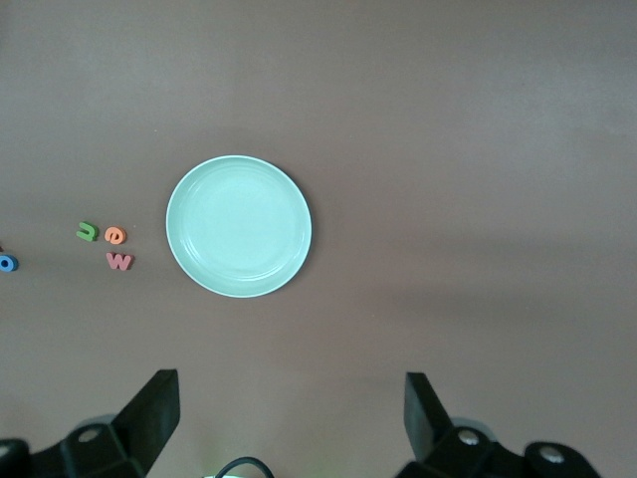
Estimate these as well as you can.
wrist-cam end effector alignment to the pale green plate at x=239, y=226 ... 10 cm left, 4 cm up.
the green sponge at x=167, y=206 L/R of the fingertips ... Not in this picture.
